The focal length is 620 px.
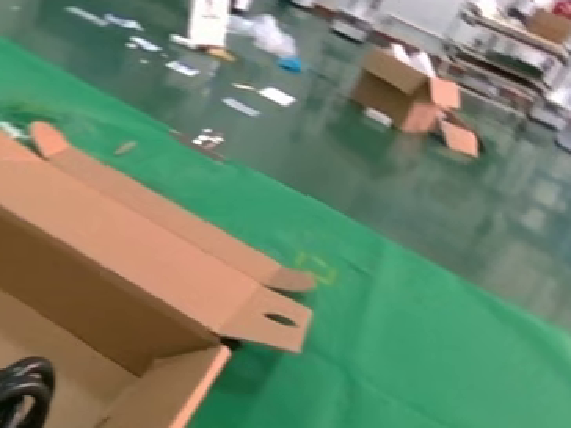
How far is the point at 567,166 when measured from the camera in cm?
508.0

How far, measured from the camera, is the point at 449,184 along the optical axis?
3.76 meters

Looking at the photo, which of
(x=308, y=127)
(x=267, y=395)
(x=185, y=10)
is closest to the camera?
(x=267, y=395)

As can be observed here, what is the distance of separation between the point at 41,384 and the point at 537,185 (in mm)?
4502

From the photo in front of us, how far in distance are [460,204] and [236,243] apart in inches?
125.77

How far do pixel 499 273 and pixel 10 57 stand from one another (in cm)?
263.5

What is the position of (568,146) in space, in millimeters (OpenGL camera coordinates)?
(2326, 564, -5379)

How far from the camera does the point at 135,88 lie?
2.97 m

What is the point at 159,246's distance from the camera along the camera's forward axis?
47.9cm

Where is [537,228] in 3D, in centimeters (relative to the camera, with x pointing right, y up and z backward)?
(144.1, -7.9, -374.7)

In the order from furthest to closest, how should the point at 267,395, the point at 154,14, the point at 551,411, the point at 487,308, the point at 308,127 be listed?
the point at 154,14
the point at 308,127
the point at 487,308
the point at 551,411
the point at 267,395

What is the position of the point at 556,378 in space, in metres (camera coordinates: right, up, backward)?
(0.249, -0.153, -0.606)

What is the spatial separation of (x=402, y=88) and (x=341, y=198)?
1467 mm

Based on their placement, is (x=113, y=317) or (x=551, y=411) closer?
(x=113, y=317)

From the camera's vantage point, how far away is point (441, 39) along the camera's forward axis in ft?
19.55

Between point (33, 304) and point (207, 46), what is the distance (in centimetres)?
376.8

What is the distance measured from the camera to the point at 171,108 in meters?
2.92

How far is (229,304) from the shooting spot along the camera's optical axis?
1.402ft

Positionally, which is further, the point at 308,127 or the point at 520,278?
the point at 308,127

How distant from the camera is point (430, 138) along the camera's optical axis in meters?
4.26

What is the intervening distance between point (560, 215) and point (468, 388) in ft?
12.64

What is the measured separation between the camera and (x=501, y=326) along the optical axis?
2.146 ft

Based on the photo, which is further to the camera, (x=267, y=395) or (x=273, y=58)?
(x=273, y=58)
